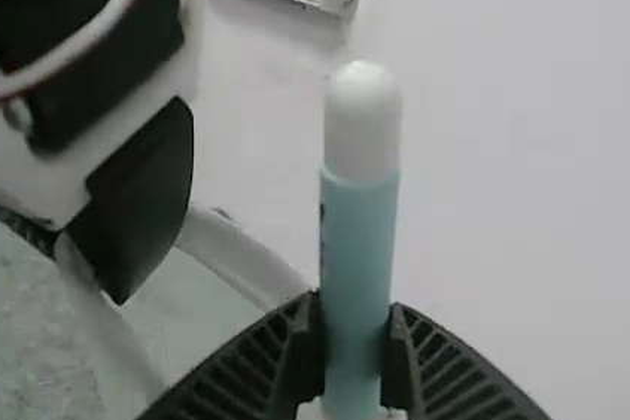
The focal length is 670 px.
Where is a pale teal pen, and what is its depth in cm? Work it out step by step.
Pixel: (362, 97)
Endpoints: (322, 245), (392, 248)
Apparent span = sqrt((392 - 322)^2 + (248 - 245)^2) = 70 px
Real span ≈ 1.2 cm
Depth = focal length * real span / apparent span = 670 * 1.2 / 70 = 11.5 cm
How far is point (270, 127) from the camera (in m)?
0.616
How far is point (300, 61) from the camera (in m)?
0.596
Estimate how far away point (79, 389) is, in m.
0.360
